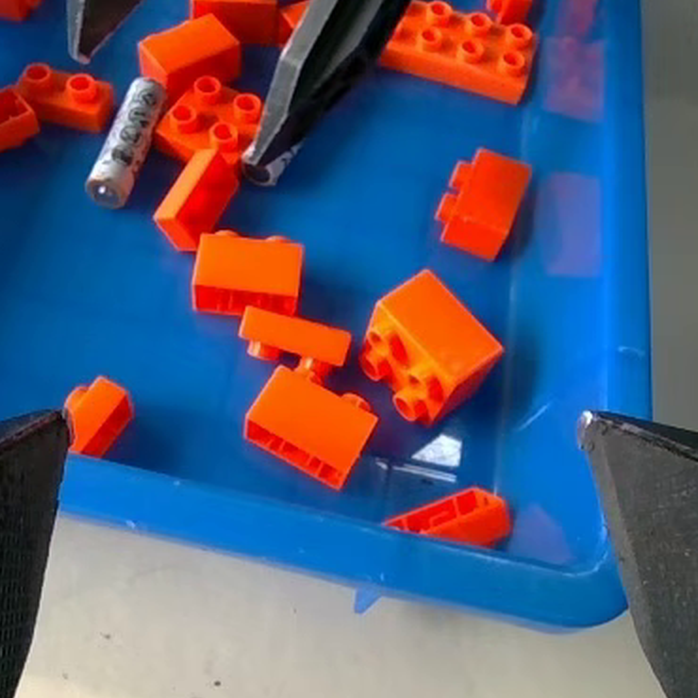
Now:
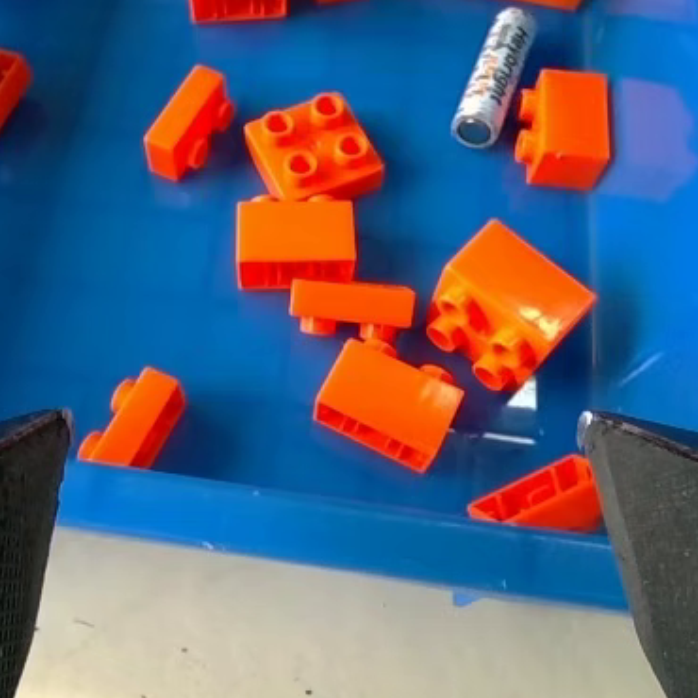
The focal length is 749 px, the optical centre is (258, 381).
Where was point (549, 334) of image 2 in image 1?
[458, 373]
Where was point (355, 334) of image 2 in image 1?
[291, 364]
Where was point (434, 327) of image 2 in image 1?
[365, 357]
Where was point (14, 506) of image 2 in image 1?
on the gripper
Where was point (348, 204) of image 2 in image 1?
[299, 246]
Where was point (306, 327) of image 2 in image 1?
[253, 350]
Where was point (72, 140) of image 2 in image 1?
[56, 171]
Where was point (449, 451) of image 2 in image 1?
[365, 474]
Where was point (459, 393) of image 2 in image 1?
[373, 419]
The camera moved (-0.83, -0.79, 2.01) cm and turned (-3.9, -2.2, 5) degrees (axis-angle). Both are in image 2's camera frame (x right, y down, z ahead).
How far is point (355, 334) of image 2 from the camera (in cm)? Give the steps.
In image 1: (291, 364)
Lens distortion: small
With the camera's turn undone = (291, 364) rotated by (3.9, 2.2, -5) degrees = (316, 309)
Parallax in x = 316 - 355 = -39 px
Pixels from centre = 316 - 258 = 58 px
Depth = (focal length × move right - pixels from centre × move ahead) / parallax = (749 × (-0.83) - 58 × 2.01) / (-39) = (-621.67 - 116.58) / (-39) = -738.25 / (-39) = 18.9 cm
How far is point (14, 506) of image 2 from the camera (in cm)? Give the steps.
In image 1: it moves with the camera, so can't triangulate
Depth ≈ 8.2 cm
